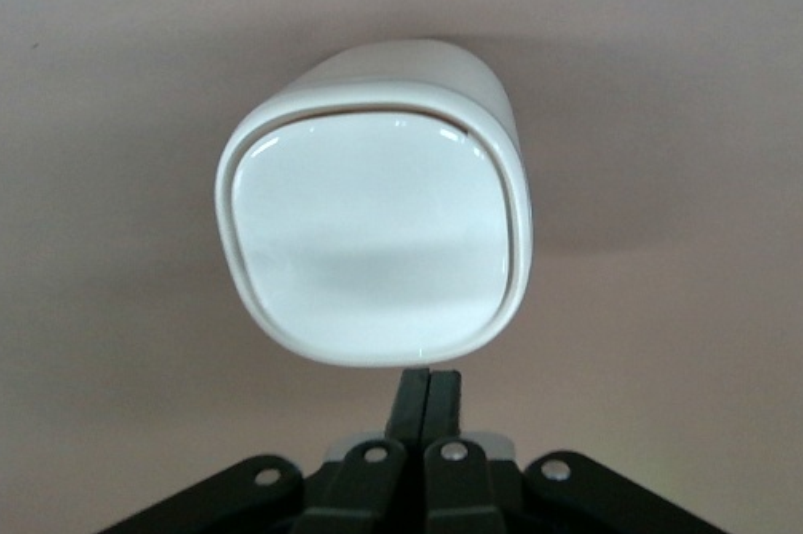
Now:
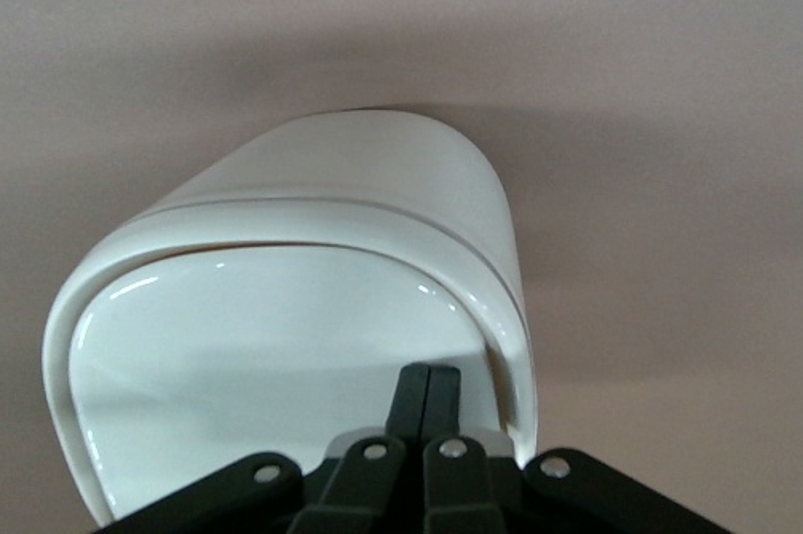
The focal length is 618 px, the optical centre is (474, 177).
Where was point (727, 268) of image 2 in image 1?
[679, 159]
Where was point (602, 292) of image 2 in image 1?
[585, 181]
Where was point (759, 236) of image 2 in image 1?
[703, 133]
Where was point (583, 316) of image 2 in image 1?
[571, 200]
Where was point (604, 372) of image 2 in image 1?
[588, 245]
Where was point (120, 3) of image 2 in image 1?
out of view
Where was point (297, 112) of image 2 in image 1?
[351, 45]
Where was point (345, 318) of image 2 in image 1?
[409, 161]
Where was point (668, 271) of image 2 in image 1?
[634, 163]
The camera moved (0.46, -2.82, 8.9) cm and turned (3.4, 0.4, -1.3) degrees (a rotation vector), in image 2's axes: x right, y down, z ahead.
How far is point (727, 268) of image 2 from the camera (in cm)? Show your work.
Same point in image 1: (679, 159)
Lens distortion: small
With the camera's turn undone = (679, 159) rotated by (-3.4, -0.4, 1.3) degrees = (674, 200)
Disparity in y = 200 - 268 = -68 px
Pixels from centre = 200 - 177 = 23 px
Depth = (focal length * move down - pixels from centre * move ahead) / disparity = (618 * (-2.82) - 23 * 8.9) / (-68) = (-1742.76 - 204.7) / (-68) = -1947.46 / (-68) = 28.6 cm
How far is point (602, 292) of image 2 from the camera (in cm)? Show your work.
Same point in image 1: (585, 181)
Lens distortion: small
With the camera's turn undone = (585, 181) rotated by (-3.4, -0.4, 1.3) degrees = (580, 220)
Disparity in y = 220 - 292 = -72 px
Pixels from centre = 220 - 177 = 43 px
Depth = (focal length * move down - pixels from centre * move ahead) / disparity = (618 * (-2.82) - 43 * 8.9) / (-72) = (-1742.76 - 382.7) / (-72) = -2125.46 / (-72) = 29.5 cm
